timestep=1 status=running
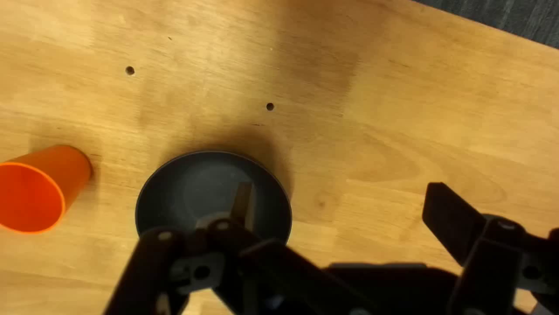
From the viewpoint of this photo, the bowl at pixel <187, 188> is forty centimetres away.
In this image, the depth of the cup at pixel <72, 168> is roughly thirty-four centimetres.
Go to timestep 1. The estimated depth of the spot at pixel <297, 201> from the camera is forty-three centimetres.
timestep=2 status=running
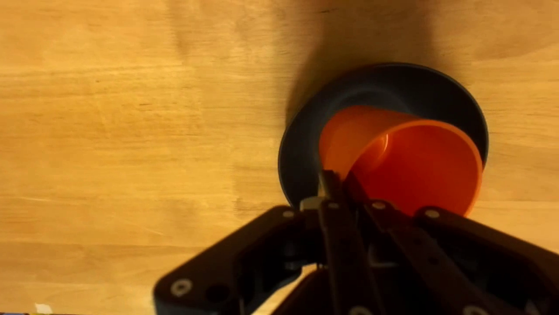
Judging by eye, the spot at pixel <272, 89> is thirty-one centimetres from the camera.
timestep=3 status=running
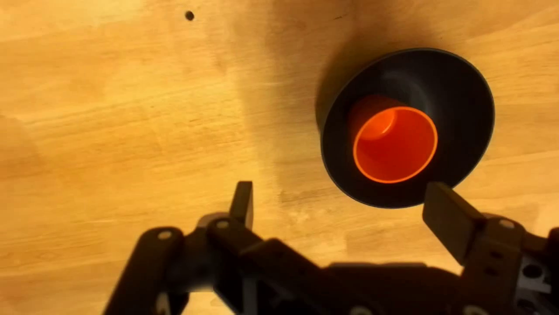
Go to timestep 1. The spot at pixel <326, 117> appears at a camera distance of thirty-nine centimetres.
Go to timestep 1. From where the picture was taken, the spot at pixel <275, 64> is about thirty-six centimetres away.
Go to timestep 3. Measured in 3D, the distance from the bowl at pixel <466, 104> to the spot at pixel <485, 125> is three centimetres.
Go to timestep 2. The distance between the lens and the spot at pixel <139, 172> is thirty-six centimetres.
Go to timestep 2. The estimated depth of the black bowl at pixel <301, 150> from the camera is thirty centimetres.
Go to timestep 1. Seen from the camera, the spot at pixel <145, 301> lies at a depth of eight centimetres.
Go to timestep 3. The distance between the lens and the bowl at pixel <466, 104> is thirty-three centimetres.
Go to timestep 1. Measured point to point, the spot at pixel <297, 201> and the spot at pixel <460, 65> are twenty-six centimetres apart.
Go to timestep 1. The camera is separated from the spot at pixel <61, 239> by forty-two centimetres.
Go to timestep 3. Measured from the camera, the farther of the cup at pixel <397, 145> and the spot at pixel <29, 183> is the spot at pixel <29, 183>.
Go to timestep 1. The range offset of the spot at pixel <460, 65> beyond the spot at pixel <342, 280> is thirty centimetres.
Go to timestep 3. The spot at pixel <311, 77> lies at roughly thirty-five centimetres from the camera.
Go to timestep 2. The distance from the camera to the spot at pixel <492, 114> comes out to thirty-one centimetres.
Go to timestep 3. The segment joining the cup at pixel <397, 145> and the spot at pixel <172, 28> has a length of twenty-seven centimetres.
